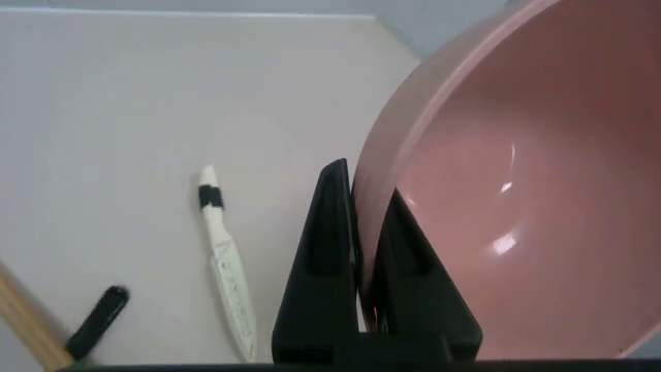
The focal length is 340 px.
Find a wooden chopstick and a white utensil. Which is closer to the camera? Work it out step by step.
Wooden chopstick: at (26, 326), depth ≈ 22.5 cm
White utensil: at (227, 264), depth ≈ 30.9 cm
Comparison: 22.5 < 30.9
Answer: wooden chopstick
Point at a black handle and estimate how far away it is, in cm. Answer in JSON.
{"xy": [99, 320], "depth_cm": 24.7}
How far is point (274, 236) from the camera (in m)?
0.356
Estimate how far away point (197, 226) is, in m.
0.330
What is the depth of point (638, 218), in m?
0.140
